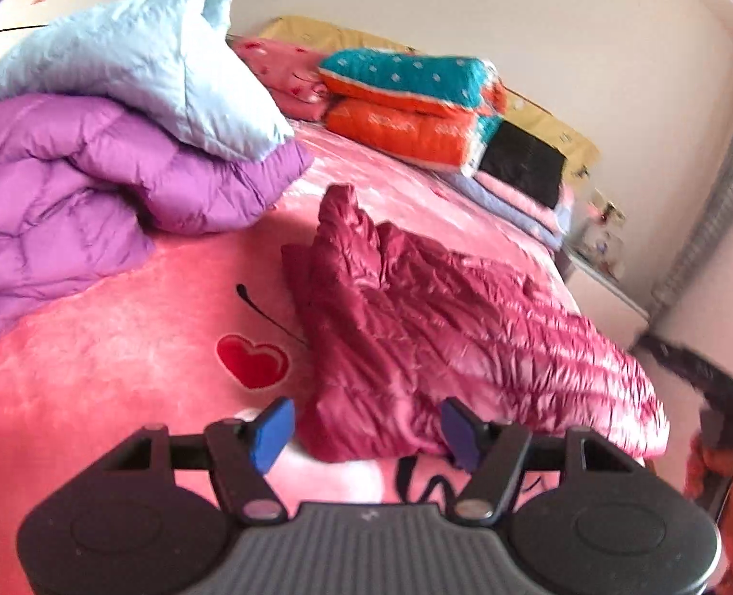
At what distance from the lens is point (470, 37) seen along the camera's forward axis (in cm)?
137.7

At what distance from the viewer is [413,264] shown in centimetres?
34.6

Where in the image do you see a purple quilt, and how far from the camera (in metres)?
[107, 176], 0.184 metres

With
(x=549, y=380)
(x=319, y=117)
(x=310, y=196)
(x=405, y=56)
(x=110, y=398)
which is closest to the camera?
(x=110, y=398)

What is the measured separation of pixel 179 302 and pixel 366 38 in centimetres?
182.0

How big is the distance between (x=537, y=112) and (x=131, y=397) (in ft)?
5.947

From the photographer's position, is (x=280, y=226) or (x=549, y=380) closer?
(x=549, y=380)

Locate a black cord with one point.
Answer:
(266,316)

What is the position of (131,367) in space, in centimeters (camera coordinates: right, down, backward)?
(-14.5, 4.1, -18.3)

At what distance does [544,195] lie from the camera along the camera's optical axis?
3.955 ft

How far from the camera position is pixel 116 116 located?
0.183 metres

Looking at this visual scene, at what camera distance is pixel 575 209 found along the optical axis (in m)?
1.549

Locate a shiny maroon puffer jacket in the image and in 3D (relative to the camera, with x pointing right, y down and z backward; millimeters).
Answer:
(420, 320), at (41, 17, -268)

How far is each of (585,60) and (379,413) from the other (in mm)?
1950

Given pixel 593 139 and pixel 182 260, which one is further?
pixel 593 139

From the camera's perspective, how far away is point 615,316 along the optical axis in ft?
4.235

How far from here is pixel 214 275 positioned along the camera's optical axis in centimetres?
29.6

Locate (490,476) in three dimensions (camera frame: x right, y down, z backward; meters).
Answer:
(0.028, 0.039, -0.069)

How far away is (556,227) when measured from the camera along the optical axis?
1226 mm

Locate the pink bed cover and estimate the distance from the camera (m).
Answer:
(107, 368), 0.173 m

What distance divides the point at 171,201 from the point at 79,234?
0.250 feet
